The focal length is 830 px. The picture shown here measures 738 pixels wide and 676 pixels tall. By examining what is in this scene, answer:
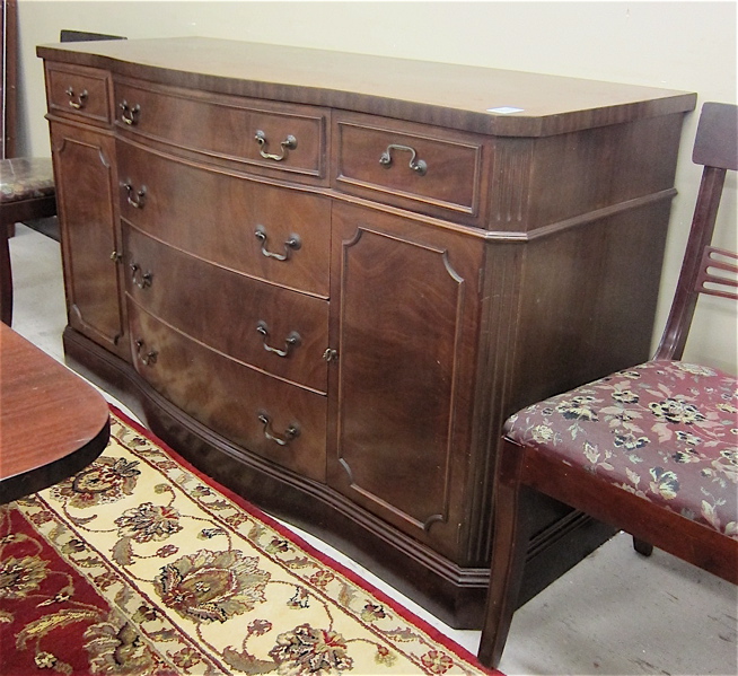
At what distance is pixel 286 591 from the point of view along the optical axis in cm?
164

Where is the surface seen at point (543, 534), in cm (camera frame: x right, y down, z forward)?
(34, 38, 161)

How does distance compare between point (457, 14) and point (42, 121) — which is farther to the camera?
point (42, 121)

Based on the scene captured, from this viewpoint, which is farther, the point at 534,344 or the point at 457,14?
the point at 457,14

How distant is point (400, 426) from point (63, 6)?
2.65m

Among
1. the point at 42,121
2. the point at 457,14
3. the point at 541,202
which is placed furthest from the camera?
the point at 42,121

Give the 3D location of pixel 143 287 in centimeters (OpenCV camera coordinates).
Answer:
(-57, -13, 211)

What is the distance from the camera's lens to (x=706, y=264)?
1.53 m

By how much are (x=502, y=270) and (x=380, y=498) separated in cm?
57

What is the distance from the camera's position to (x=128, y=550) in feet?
5.75

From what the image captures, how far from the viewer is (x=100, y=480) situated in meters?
2.01

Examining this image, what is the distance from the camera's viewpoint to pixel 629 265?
1622mm

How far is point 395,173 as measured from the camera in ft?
4.66

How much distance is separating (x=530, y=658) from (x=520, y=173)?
0.86 m

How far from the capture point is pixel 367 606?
1.61 metres

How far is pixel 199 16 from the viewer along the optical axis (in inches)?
105

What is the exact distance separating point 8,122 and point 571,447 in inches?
129

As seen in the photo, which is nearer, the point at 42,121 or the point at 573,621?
the point at 573,621

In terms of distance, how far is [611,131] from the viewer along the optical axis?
1435 mm

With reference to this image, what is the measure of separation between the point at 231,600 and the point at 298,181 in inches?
32.2

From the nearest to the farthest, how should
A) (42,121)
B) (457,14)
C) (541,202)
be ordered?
(541,202) < (457,14) < (42,121)

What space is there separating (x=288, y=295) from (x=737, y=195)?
35.3 inches

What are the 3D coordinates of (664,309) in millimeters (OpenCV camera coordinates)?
(622, -59, 1761)
